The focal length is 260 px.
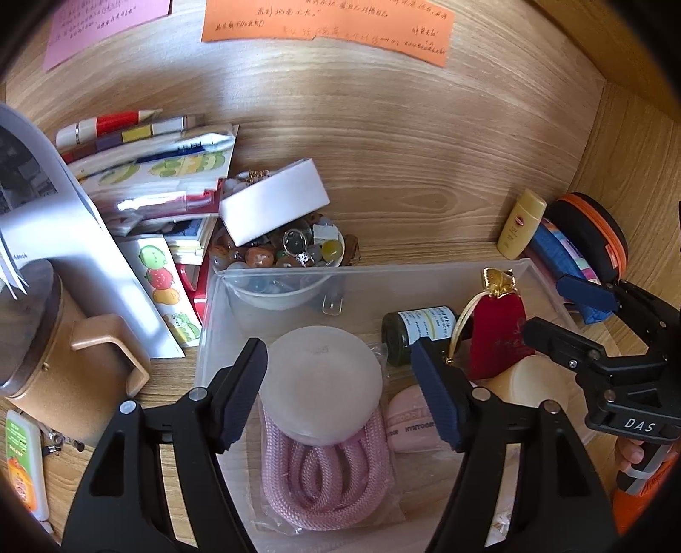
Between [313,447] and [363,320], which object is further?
[363,320]

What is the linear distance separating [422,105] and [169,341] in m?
0.29

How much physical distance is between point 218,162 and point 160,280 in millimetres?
76

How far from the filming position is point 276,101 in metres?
0.17

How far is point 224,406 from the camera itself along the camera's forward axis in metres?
0.07

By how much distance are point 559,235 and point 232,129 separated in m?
0.40

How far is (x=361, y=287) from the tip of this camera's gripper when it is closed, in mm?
54

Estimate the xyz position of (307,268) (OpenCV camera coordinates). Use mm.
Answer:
(-20, -4, 158)

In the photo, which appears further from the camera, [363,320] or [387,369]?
[363,320]

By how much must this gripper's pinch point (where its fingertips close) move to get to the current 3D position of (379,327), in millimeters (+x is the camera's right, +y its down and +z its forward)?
(32, 9, 80)

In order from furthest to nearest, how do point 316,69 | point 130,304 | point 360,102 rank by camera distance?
point 360,102, point 316,69, point 130,304

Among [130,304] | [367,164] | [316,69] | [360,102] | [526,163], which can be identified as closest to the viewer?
[130,304]

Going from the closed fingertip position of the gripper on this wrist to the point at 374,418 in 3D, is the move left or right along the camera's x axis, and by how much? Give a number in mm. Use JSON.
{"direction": "right", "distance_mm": 19}

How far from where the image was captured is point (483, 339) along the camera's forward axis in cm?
16.6

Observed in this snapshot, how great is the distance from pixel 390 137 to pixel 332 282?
151 millimetres

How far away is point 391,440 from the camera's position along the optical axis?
12.0 cm

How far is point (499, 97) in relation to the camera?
0.20 metres

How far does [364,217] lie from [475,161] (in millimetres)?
148

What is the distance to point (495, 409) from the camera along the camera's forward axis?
6.2 centimetres

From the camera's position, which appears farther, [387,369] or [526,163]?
[526,163]

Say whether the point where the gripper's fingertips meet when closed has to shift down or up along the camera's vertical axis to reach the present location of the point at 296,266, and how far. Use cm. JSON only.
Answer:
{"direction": "up", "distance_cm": 4.1}

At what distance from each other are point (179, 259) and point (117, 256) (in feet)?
0.13

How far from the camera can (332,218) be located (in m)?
0.26

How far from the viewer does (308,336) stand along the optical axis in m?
0.14

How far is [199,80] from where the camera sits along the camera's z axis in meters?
0.14

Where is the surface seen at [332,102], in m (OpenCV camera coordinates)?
(-0.007, -0.143, 0.184)

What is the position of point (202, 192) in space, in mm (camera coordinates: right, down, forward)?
(-65, -38, 106)
